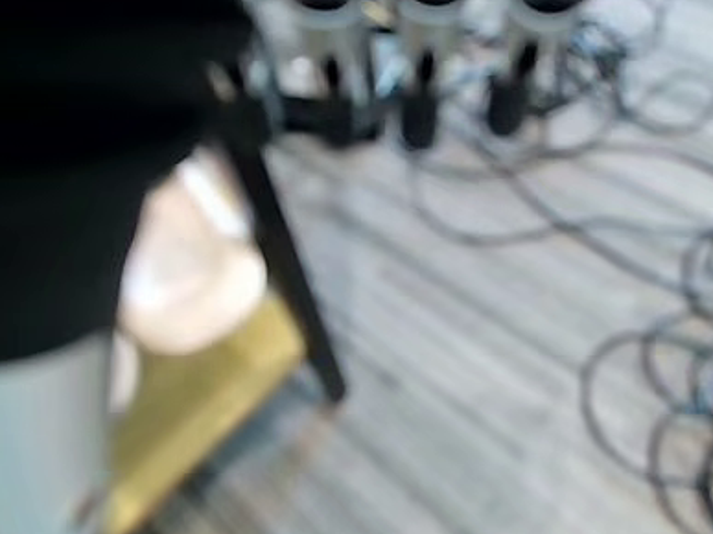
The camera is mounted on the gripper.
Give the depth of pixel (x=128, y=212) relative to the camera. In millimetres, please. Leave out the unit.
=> 76
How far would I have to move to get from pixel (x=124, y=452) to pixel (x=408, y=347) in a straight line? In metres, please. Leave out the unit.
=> 0.329
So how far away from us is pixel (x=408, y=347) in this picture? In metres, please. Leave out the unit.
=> 0.727
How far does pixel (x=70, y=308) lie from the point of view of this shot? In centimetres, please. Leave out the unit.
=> 8.1
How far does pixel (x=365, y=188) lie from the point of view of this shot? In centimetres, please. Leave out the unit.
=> 89.1
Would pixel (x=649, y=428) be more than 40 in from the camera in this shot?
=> no
